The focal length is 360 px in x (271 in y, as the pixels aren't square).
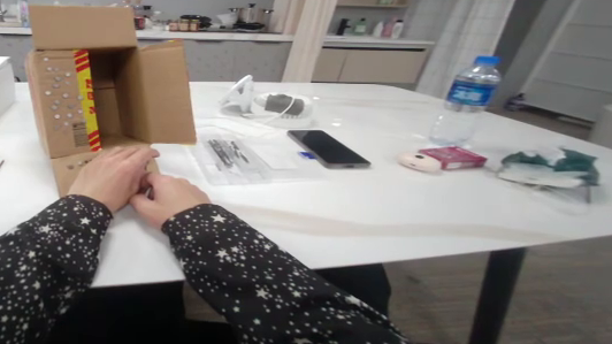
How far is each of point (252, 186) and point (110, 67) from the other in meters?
0.377

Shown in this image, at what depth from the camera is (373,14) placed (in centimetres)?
341.5

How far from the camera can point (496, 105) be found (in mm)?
4949

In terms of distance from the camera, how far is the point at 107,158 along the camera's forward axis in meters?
0.399

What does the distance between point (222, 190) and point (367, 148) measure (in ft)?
1.151

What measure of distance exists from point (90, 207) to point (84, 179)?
48 mm

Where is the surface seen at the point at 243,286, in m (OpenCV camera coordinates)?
(-0.056, 0.128, 0.346)

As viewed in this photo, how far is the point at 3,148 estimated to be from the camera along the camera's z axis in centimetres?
49.8

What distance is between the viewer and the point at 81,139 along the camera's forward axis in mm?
450

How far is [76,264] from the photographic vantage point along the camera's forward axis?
31.4 cm

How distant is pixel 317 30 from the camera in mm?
2321

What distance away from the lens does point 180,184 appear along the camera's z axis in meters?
0.428

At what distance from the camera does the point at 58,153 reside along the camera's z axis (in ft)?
1.412

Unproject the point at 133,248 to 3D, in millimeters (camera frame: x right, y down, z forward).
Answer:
(-180, 115, 387)

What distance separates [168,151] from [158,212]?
0.252m

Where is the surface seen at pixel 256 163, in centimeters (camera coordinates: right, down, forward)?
(-7.6, -1.6, 62.5)
